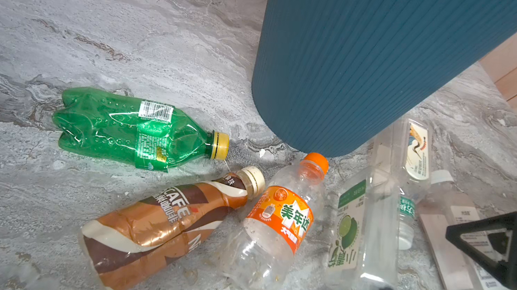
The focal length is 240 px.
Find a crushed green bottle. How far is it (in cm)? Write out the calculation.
Position in the image: (142, 133)
Endpoints: (133, 164), (147, 100)
Apparent size = √((147 - 133)² + (164 - 100)²) = 66 px
Real size ≈ 6.2 cm
Depth = focal length × real size / apparent size = 240 × 6.2 / 66 = 22.5 cm
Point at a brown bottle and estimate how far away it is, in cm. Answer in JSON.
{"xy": [142, 236], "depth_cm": 17.4}
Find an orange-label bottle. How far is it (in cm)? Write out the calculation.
Position in the image: (282, 210)
Endpoints: (261, 197), (306, 232)
Apparent size = √((306 - 261)² + (232 - 197)²) = 57 px
Real size ≈ 5.2 cm
Depth = focal length × real size / apparent size = 240 × 5.2 / 57 = 21.9 cm
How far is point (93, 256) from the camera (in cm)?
15.8
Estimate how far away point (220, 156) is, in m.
0.266
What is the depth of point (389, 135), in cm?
31.5
